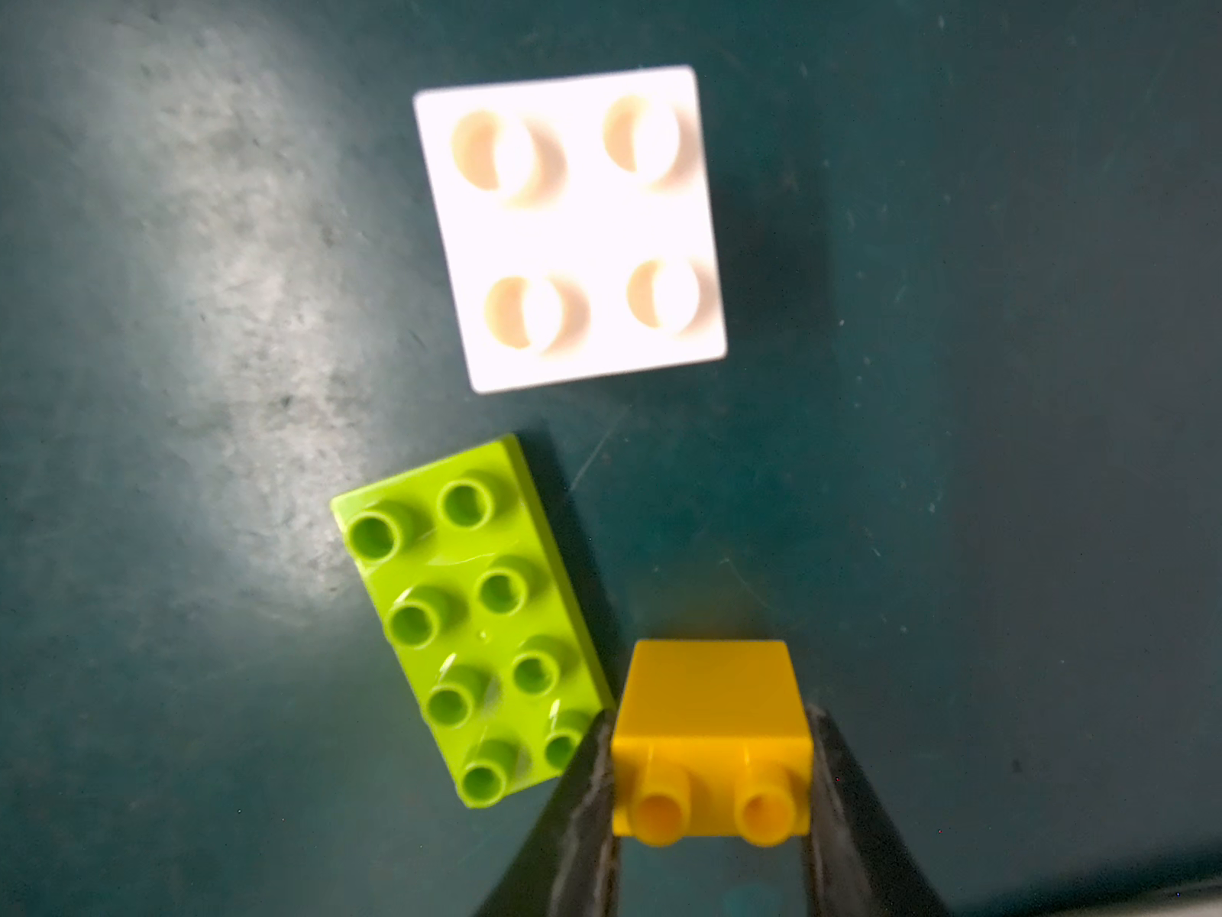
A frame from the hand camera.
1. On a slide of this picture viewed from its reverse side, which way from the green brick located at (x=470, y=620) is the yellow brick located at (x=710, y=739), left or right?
Left.
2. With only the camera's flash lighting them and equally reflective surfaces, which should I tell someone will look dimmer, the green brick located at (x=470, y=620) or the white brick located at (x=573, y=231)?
The green brick.
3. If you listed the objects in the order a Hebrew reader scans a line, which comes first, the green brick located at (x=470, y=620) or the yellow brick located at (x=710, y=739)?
The yellow brick.
